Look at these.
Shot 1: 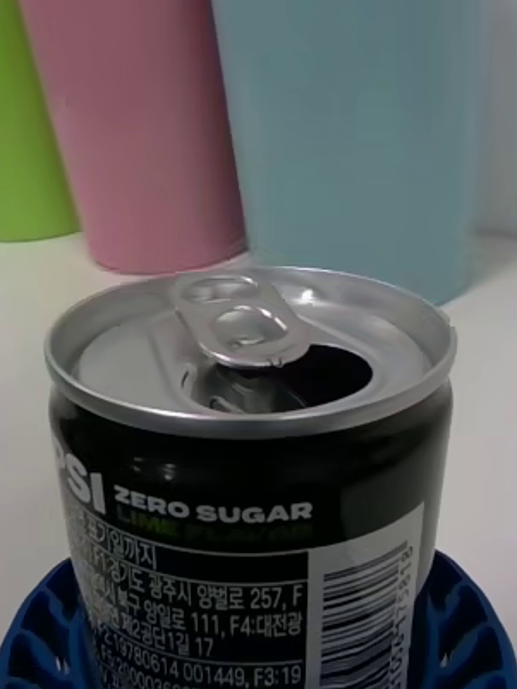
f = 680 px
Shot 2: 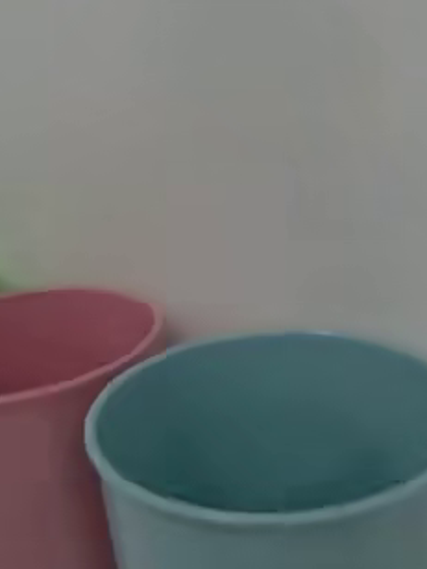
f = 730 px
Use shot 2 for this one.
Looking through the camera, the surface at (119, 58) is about 43.4 centimeters away.
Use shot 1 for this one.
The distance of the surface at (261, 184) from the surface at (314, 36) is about 9.4 centimeters.
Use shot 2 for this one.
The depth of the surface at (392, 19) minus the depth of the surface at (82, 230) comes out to -16.1 centimeters.
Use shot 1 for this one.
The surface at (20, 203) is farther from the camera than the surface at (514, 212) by 9.1 centimeters.
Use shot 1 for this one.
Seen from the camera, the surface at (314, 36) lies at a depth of 33.9 centimeters.
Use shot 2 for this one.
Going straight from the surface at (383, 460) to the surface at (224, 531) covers 14.4 centimeters.
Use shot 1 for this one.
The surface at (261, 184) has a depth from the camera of 40.6 centimeters.
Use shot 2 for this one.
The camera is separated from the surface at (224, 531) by 25.1 centimeters.
